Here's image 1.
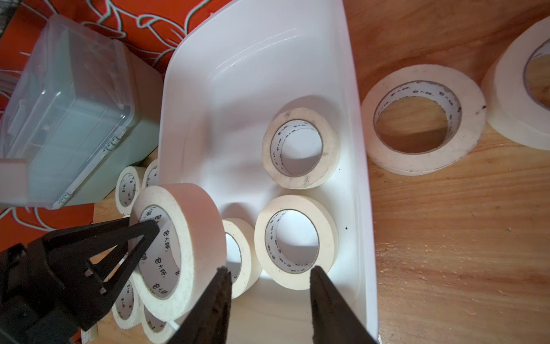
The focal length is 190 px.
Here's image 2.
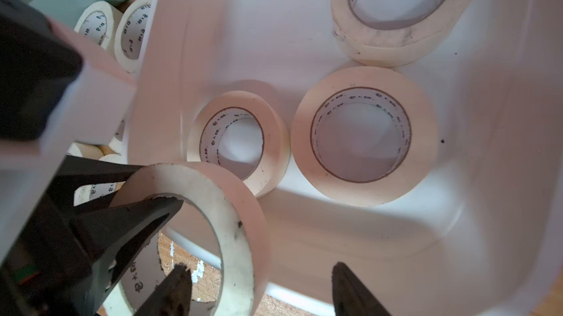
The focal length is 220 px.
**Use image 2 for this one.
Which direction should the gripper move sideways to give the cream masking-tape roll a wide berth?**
left

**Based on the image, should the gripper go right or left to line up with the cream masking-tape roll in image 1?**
right

